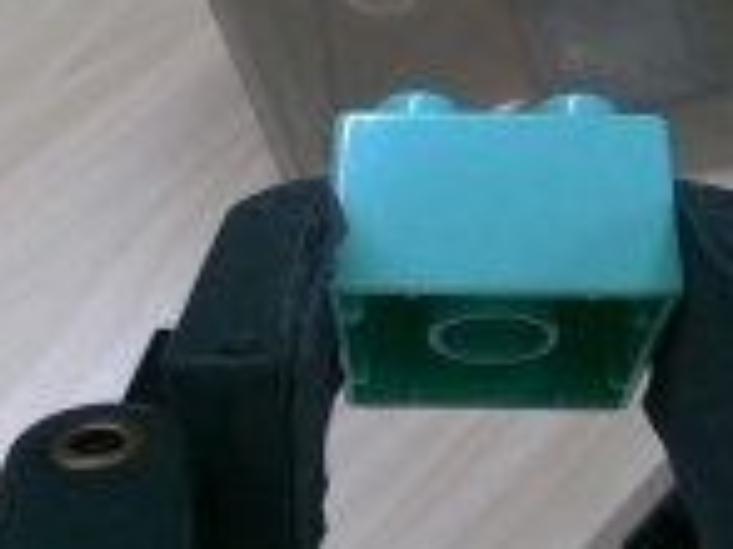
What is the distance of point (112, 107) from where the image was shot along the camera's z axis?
1.003 feet

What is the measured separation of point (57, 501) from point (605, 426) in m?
0.197

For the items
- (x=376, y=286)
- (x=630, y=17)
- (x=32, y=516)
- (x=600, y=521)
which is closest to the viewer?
(x=32, y=516)

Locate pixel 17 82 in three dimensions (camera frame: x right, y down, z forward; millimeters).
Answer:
(-101, -56, 314)

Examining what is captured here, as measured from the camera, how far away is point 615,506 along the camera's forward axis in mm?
239

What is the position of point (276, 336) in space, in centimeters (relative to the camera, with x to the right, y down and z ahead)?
(-0.6, 0.4, 7.8)

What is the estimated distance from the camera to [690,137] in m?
0.259

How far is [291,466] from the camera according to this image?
7.7 cm

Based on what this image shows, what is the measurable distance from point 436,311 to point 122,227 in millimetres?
192

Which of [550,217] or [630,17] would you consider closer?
[550,217]

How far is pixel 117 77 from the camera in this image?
1.020ft

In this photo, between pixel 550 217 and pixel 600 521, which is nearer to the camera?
pixel 550 217

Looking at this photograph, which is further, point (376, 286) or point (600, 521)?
point (600, 521)

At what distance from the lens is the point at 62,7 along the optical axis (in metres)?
0.327

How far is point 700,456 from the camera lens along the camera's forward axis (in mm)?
92

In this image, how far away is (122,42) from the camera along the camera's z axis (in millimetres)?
317

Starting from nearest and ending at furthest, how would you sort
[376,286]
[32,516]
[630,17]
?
[32,516], [376,286], [630,17]

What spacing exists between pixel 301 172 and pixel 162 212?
0.049 metres

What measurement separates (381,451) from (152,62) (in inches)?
5.38

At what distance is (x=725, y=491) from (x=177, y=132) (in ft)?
0.770

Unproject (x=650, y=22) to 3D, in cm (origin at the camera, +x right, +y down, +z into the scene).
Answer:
(5.7, -5.1, 21.4)

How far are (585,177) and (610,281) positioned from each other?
1.1 cm

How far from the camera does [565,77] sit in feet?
0.746
